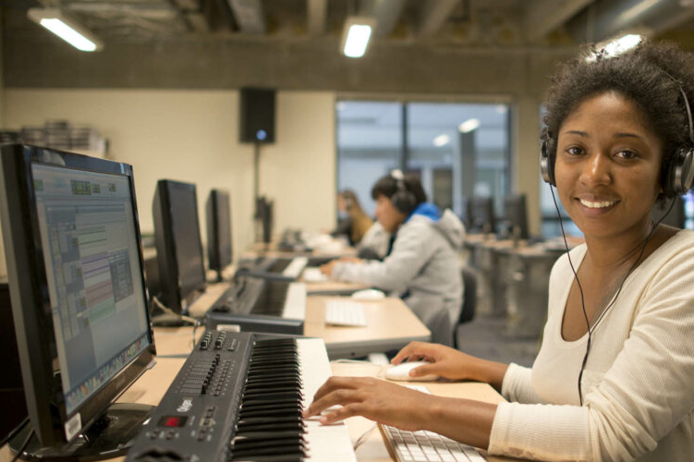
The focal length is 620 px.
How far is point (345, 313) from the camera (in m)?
2.219
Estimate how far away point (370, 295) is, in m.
2.705
